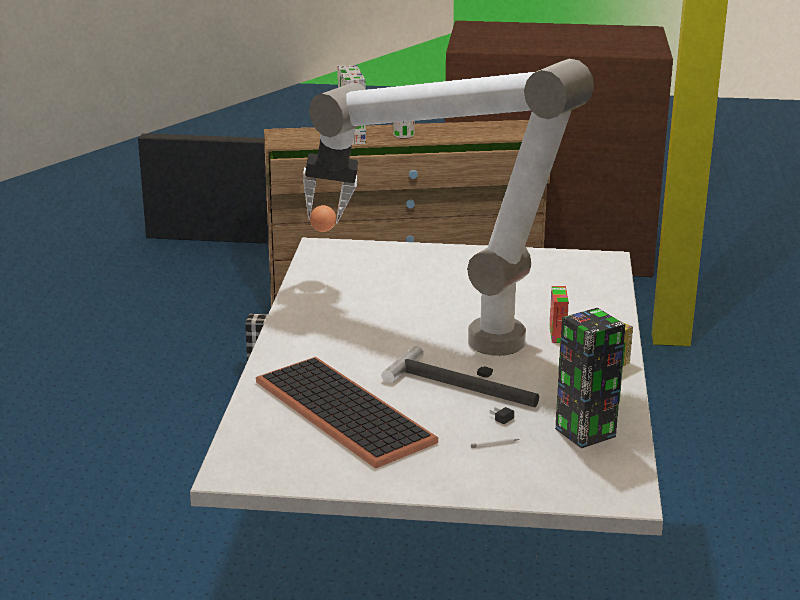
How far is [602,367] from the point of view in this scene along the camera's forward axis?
7.080 ft

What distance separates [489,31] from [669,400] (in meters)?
1.527

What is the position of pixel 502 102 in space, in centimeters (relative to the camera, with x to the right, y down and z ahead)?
(17.6, -33.8, 230.0)

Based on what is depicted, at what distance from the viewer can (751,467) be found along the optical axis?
3.611 metres

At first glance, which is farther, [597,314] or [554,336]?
[554,336]

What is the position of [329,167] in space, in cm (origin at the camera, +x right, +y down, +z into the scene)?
(-13.6, -25.5, 258.3)

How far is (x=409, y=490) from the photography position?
2.092 metres

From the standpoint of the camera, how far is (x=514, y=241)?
94.85 inches

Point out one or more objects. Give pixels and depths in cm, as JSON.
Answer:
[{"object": "plug", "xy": [503, 415], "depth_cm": 226.9}, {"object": "hammer", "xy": [455, 378], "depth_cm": 237.9}]

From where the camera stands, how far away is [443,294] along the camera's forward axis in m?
2.743

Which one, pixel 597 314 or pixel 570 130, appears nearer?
pixel 597 314

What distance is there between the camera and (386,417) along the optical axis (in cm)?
226.1

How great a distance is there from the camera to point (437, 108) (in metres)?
2.374

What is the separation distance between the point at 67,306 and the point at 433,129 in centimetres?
136.3

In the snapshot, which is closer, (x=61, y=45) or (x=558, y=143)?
(x=558, y=143)

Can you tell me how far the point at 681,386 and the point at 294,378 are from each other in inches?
76.09

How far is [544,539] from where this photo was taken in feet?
10.863

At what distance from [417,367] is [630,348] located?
1.295ft
